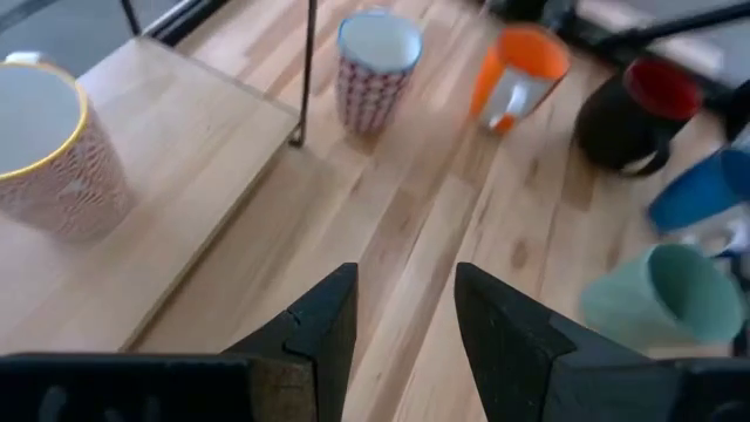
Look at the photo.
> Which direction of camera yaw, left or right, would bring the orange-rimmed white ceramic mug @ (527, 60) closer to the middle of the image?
right
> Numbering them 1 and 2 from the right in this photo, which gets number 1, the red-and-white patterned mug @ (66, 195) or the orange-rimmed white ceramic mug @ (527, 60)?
the orange-rimmed white ceramic mug
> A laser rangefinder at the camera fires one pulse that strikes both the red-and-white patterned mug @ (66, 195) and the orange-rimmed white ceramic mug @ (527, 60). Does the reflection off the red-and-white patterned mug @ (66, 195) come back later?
no
